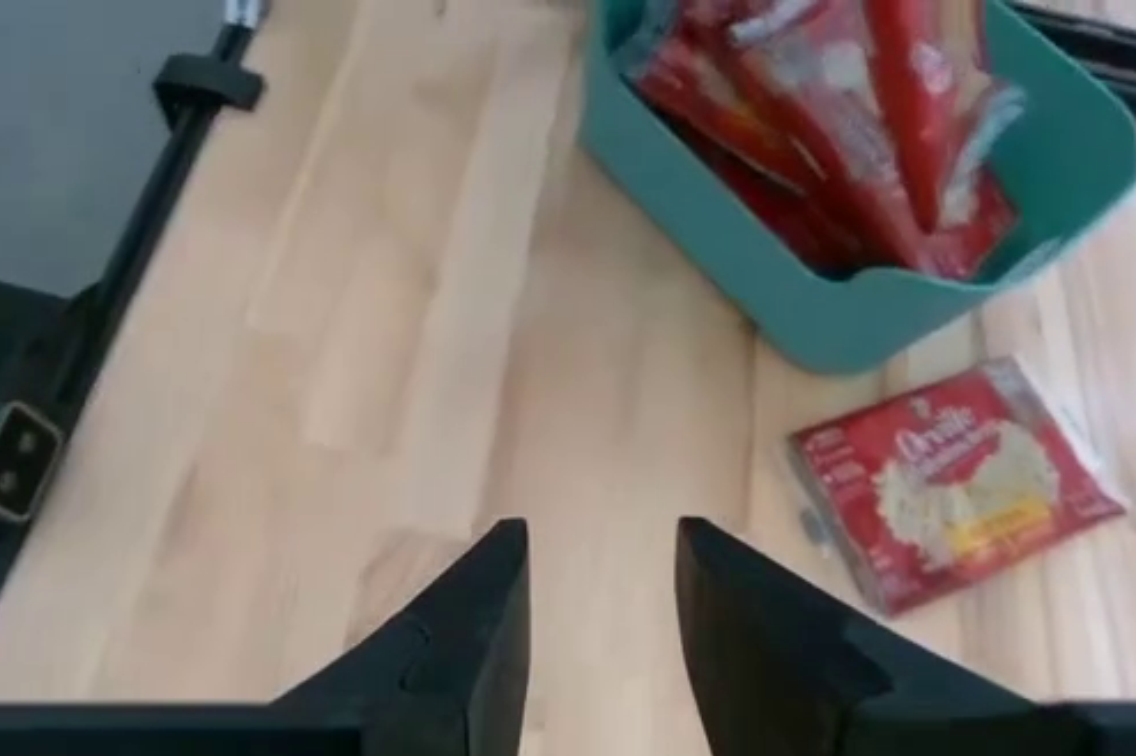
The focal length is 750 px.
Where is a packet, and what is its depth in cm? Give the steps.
Location: (950, 479)
Edges: (914, 390), (997, 567)
Size in the image = sqrt((997 - 914)^2 + (567 - 390)^2) = 195 px
Physical size ≈ 10.0 cm
Depth = focal length * physical size / size in the image = 750 * 10.0 / 195 = 38.5 cm
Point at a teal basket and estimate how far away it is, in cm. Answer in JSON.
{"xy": [838, 325], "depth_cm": 36.7}
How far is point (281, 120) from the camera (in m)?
0.442
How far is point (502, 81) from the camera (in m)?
0.479
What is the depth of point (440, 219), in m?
0.429
